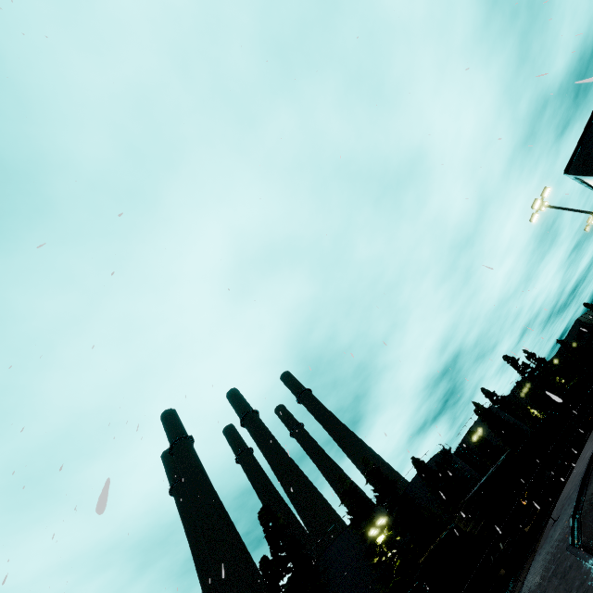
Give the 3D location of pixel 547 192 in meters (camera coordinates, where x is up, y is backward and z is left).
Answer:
(7.36, -20.94, -17.70)

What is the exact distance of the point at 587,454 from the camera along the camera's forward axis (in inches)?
1062

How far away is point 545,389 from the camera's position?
74.2 m

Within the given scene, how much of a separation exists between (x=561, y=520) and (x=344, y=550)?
24.2 metres

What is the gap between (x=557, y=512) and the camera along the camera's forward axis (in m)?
23.2

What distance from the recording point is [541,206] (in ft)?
69.6

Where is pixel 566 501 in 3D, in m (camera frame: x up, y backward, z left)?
(-15.51, -22.41, -20.41)

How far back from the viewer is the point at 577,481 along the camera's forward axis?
23.3 meters

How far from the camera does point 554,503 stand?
27.9 metres

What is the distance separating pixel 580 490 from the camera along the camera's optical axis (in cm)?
2066

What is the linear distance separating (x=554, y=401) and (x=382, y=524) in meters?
54.6

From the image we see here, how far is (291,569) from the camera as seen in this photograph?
98.3 ft

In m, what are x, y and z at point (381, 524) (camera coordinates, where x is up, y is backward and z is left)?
(-24.05, -31.22, -8.93)

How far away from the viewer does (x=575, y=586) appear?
34.0 ft
